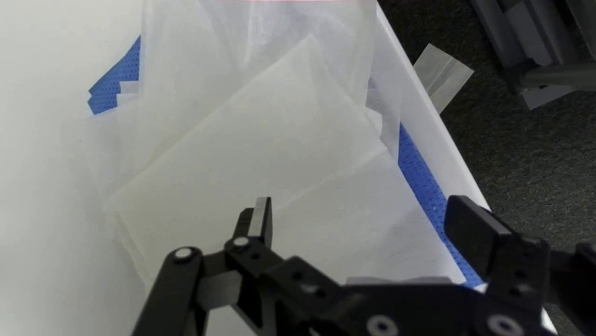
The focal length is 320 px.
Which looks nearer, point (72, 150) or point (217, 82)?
point (217, 82)

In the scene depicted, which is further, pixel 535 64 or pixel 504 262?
pixel 535 64

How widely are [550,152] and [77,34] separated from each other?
45.49 inches

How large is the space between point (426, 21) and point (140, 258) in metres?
0.998

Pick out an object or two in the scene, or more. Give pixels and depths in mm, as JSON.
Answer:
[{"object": "table", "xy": [42, 186], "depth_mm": 296}]

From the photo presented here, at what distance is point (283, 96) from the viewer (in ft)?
0.637

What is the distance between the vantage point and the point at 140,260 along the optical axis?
27.1 cm

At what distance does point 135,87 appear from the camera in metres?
0.230

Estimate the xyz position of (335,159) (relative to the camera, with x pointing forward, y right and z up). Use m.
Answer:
(0.192, 0.025, 0.005)

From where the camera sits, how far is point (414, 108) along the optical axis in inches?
7.16

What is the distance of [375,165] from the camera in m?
0.188

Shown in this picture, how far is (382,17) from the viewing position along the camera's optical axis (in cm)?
17.7

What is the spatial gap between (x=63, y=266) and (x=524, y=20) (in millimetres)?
1064

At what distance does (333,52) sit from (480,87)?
945 mm

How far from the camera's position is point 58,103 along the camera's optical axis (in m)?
0.265

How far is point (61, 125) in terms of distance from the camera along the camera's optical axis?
27.0cm

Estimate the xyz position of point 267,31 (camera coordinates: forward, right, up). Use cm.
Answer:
(19.0, -1.5, 8.1)

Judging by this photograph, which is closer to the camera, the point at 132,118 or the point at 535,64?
the point at 132,118
